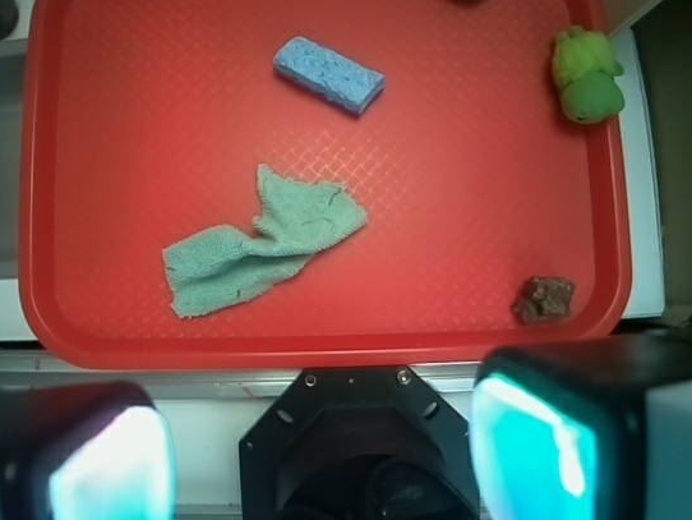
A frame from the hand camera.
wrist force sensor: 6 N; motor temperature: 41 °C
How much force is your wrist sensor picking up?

It reads 6 N.

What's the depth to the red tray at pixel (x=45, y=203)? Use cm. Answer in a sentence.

It's 26.9 centimetres away.

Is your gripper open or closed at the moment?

It's open, with the two fingers spread wide apart.

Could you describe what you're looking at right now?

I see a red tray with a few small things on it, including a blue sponge, a crumpled teal cloth and a brown lump. A green toy sits at the tray's right edge. My gripper's two fingers are at the bottom of the view, lit with a bright cyan glow.

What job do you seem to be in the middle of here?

It looks like picking up or sorting small items on a tray, though nothing is being moved yet.

